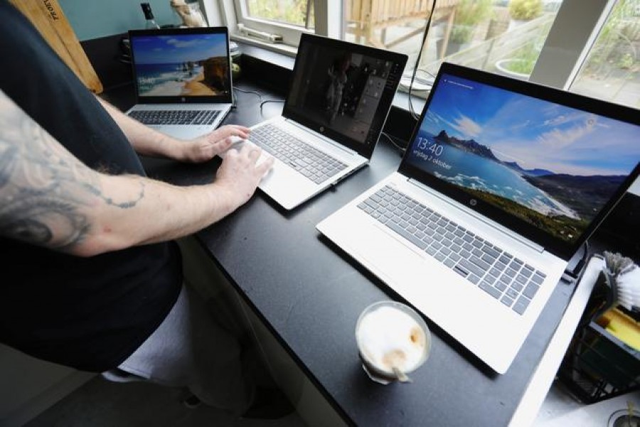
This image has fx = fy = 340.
- how far between the glass cup of cappuccino at x=392, y=341 and the laptop keyboard at x=457, y=248
1) 0.203 m 2) 0.377 m
- 1)
- Range to the grey shorts at x=192, y=357?
1) 0.668 m 2) 1.260 m
- 1)
- What is the true 3D distance from the surface at x=459, y=134 to the grey shorts at x=192, y=357?
1) 0.647 m 2) 1.127 m 3) 3.422 m 4) 1.964 m
- 1)
